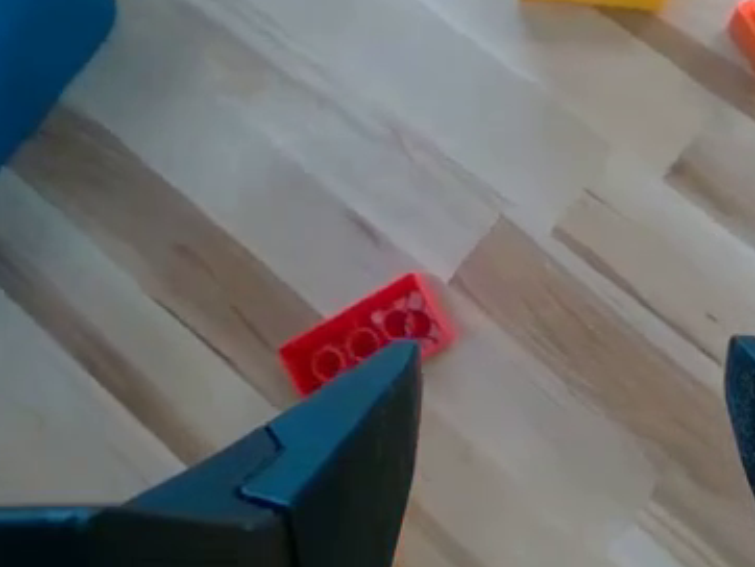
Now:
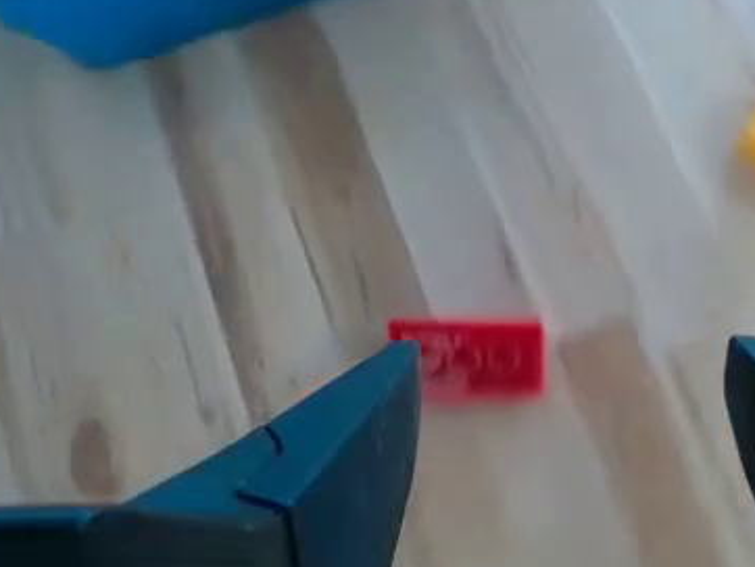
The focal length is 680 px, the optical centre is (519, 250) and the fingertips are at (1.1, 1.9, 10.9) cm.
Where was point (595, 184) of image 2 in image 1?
[408, 112]
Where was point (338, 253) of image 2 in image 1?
[219, 312]
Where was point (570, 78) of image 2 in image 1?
[333, 24]
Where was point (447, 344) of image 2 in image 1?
[345, 340]
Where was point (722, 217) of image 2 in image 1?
[541, 72]
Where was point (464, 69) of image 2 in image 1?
[234, 76]
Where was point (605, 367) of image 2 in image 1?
[503, 276]
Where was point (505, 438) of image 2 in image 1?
[449, 391]
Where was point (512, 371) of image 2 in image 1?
[411, 331]
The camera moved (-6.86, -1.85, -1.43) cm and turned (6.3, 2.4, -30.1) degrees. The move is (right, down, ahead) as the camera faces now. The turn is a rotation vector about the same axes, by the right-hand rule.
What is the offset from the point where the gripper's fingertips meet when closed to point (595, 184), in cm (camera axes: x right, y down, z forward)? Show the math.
Same point in image 1: (408, 112)
Lens distortion: small
Corrected for the turn = (408, 112) rotated by (-6.3, -2.4, 30.1) degrees = (447, 141)
Shift in x = 447 − 595 = -148 px
Pixels from centre = 447 − 519 = -72 px
Depth = (focal length × move right − pixels from centre × move ahead) ÷ shift = (680 × (-6.86) − (-72) × (-1.43)) ÷ (-148) = (-4664.8 − 102.96) ÷ (-148) = -4767.76 ÷ (-148) = 32.2 cm
Right of the camera = (x − centre x) × depth ÷ focal length = (595 − 519) × 32.2 ÷ 680 = 3.6 cm
Down from the camera = (y − centre y) × depth ÷ focal length = (184 − 250) × 32.2 ÷ 680 = -3.1 cm
From the fingertips = (right, down, depth) − fingertips = (3.6, -3.1, 32.2) − (1.1, 1.9, 10.9) = (2.5, -5.0, 21.3) cm
Would the fingertips close on that exact spot? no
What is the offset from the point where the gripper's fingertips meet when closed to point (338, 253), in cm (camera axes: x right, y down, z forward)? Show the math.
Same point in image 1: (219, 312)
Lens distortion: small
Corrected for the turn = (219, 312) rotated by (-6.3, -2.4, 30.1) degrees = (175, 216)
Shift in x = 175 − 338 = -163 px
Pixels from centre = 175 − 519 = -344 px
Depth = (focal length × move right − pixels from centre × move ahead) ÷ shift = (680 × (-6.86) − (-344) × (-1.43)) ÷ (-163) = (-4664.8 − 491.92) ÷ (-163) = -5156.72 ÷ (-163) = 31.6 cm
Right of the camera = (x − centre x) × depth ÷ focal length = (338 − 519) × 31.6 ÷ 680 = -8.4 cm
Down from the camera = (y − centre y) × depth ÷ focal length = (253 − 250) × 31.6 ÷ 680 = 0.1 cm
From the fingertips = (right, down, depth) − fingertips = (-8.4, 0.1, 31.6) − (1.1, 1.9, 10.9) = (-9.5, -1.8, 20.7) cm
Would the fingertips close on that exact spot? no
